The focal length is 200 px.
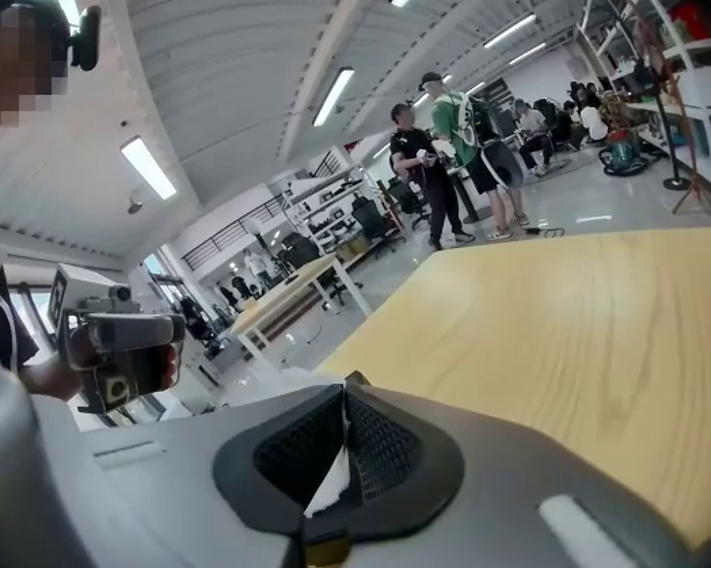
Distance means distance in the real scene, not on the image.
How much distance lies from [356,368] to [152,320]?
25.4 cm

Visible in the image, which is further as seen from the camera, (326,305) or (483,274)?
(326,305)

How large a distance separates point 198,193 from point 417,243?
379.6 centimetres

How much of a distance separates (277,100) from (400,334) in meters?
3.323

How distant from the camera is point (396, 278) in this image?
2.553m

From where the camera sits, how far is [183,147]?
172.9 centimetres

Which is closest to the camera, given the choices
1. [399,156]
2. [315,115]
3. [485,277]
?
[485,277]

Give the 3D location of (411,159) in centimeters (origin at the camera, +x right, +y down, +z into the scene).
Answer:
(56.8, -123.3, 183.4)

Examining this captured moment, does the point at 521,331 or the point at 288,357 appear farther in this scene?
the point at 288,357

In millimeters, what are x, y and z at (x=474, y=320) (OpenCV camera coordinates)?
(146, 45, 235)

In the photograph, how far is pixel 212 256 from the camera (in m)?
4.125

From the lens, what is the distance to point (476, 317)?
0.771 feet

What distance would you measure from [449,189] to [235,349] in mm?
4472

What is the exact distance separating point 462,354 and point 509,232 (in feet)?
6.777

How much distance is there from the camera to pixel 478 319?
0.232 metres

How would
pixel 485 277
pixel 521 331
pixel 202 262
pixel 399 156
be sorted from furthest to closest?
1. pixel 202 262
2. pixel 399 156
3. pixel 485 277
4. pixel 521 331

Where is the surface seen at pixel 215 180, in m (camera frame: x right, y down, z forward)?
(-2.387, -1.779, 2.873)

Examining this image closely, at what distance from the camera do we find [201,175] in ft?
8.099

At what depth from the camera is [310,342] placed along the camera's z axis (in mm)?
2377

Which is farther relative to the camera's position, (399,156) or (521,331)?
(399,156)

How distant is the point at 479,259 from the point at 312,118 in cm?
385.0

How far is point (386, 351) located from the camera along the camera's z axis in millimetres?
285

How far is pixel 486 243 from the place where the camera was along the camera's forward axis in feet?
6.045
